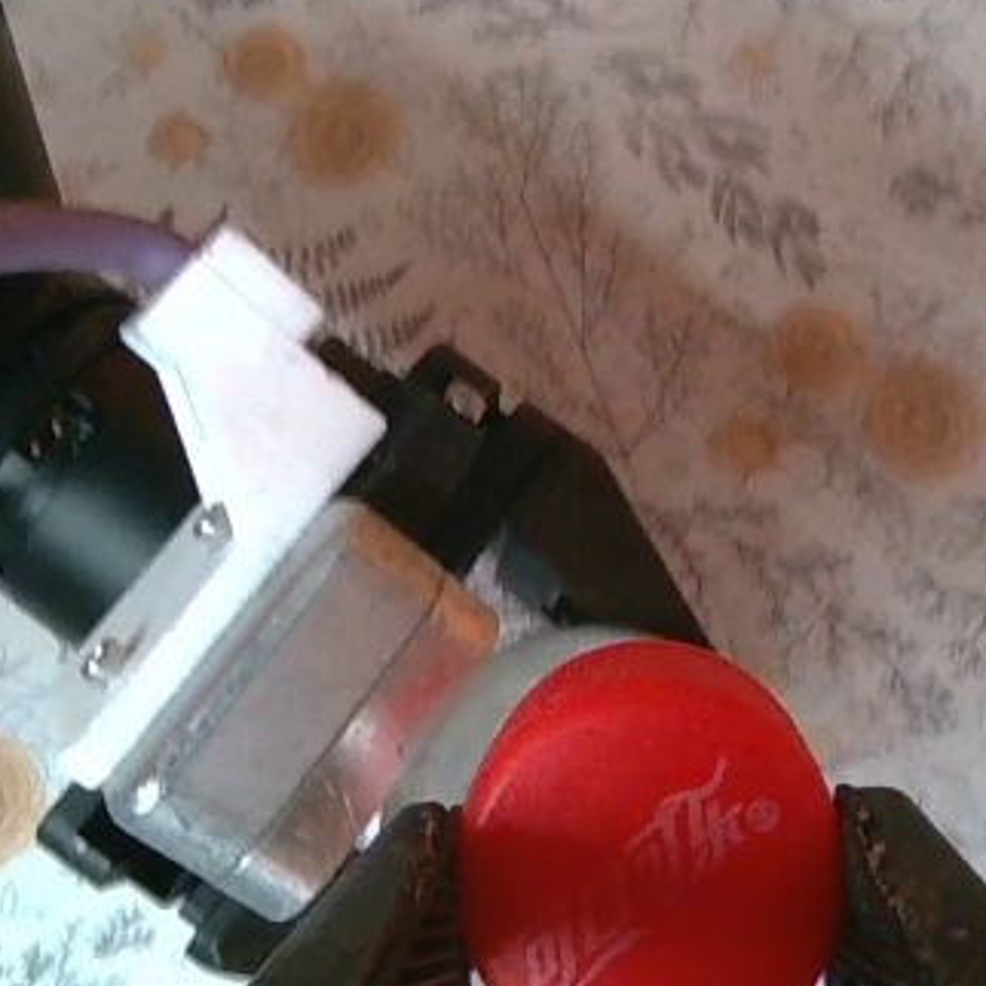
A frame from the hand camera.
Operator: how far to strafe and how far to raise or lower to aim at the bright red round screw cap
Give it in centimeters.
Robot: right by 0.0 / up by 0.9
